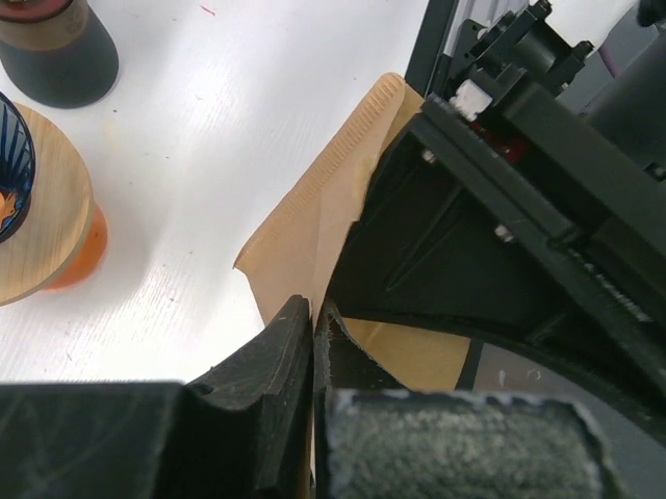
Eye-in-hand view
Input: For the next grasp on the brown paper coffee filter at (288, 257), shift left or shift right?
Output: left
